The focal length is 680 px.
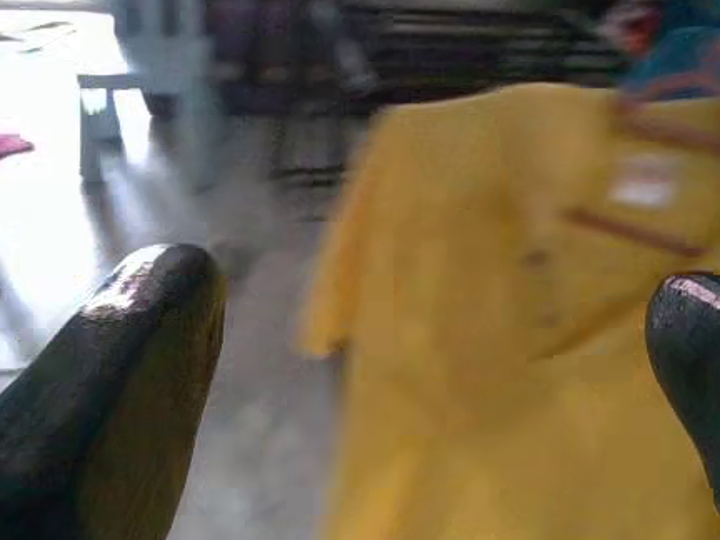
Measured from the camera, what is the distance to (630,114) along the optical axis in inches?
15.80

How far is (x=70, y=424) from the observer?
2.53 inches

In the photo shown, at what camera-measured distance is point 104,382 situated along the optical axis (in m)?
0.07

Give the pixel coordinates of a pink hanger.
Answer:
[694, 114]

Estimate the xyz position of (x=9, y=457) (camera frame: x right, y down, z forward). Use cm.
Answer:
(-3.0, 1.6, 6.2)

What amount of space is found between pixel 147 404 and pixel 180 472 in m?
0.02

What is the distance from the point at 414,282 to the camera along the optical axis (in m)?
0.54

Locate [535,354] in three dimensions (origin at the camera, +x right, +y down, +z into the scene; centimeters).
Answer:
(13.4, 6.4, 51.5)

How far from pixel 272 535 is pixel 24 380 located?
95.0cm

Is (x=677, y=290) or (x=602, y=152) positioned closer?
(x=677, y=290)

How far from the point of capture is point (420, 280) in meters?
0.54

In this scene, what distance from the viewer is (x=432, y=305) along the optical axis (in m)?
0.55

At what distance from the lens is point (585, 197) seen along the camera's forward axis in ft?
1.41

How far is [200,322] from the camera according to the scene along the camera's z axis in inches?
3.63

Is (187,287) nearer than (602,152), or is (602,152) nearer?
(187,287)
